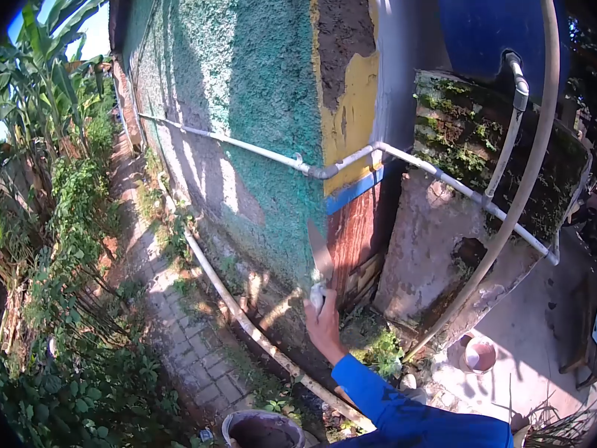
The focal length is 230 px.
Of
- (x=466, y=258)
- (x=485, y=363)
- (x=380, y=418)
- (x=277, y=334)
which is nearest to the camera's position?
(x=380, y=418)

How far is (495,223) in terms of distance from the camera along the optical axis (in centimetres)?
50.8

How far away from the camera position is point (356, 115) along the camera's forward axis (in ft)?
1.932

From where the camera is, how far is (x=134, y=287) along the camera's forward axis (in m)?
1.809

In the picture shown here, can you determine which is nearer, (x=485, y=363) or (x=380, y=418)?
(x=380, y=418)

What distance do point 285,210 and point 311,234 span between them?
413 millimetres

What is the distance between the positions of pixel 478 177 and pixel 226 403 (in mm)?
1699

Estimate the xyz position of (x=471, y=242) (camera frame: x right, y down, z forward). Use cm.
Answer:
(58.9, 6.0, 62.0)

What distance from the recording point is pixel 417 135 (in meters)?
0.594

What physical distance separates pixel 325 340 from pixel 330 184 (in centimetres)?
41.6

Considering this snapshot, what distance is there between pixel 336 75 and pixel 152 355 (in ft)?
6.457

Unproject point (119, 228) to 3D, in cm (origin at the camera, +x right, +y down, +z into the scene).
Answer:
(-255.0, 5.2, 254.3)

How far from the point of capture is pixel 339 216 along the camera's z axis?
0.773 meters

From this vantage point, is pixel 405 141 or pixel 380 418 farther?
pixel 405 141

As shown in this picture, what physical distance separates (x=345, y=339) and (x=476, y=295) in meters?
0.690

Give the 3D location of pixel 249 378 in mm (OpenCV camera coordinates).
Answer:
(-319, 996, 1222)

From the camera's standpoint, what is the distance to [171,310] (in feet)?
5.518

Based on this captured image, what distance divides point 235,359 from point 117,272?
1.815 meters

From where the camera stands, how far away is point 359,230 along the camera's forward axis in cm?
94.8

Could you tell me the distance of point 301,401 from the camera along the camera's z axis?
3.724 feet

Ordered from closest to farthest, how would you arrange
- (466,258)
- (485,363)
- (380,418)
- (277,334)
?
(380,418), (466,258), (485,363), (277,334)

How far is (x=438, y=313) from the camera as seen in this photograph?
0.886 meters
